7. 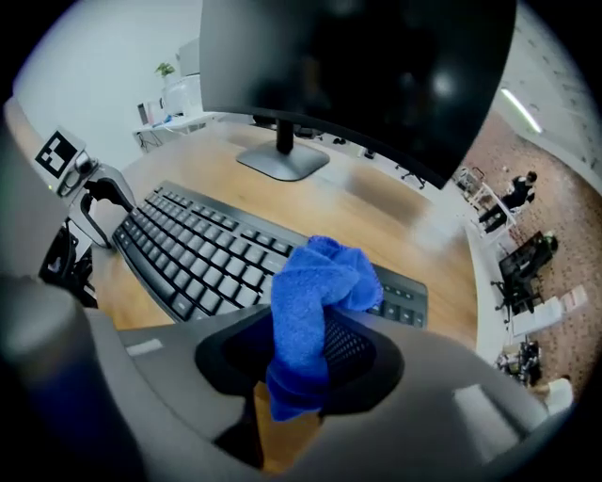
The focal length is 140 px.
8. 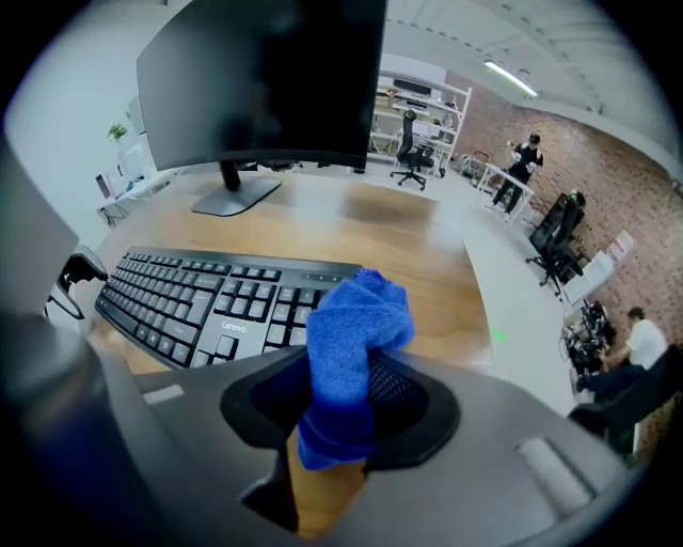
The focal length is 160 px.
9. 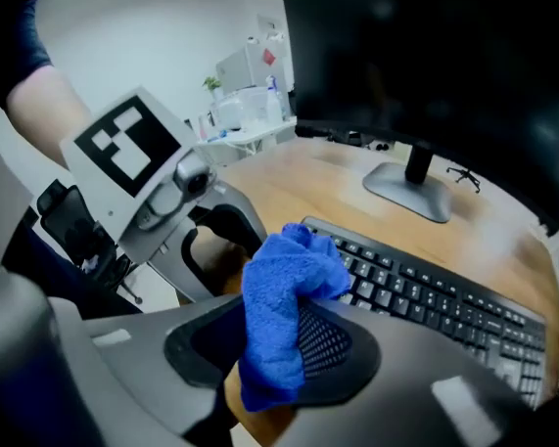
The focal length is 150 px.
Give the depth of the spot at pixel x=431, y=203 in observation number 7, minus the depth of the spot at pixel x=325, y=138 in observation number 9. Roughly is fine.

-151 cm.

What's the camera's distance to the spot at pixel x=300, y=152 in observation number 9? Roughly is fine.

46 cm.

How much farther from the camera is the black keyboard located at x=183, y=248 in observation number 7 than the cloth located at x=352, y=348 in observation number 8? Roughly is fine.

5 cm.

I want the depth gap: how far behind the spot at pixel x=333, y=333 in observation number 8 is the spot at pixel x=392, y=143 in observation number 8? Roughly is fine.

293 cm.

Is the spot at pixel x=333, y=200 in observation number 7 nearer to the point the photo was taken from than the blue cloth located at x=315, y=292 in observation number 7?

No.

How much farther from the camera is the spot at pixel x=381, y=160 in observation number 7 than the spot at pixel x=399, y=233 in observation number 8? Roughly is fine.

223 cm.

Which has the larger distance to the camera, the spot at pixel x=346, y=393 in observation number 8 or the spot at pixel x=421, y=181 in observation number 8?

The spot at pixel x=421, y=181 in observation number 8.

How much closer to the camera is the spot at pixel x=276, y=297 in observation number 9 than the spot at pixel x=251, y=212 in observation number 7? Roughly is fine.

11 cm.

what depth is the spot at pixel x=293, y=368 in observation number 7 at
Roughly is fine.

7 cm.

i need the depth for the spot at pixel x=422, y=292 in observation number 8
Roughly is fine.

18 cm.

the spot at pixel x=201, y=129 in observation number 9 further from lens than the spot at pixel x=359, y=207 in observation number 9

Yes.

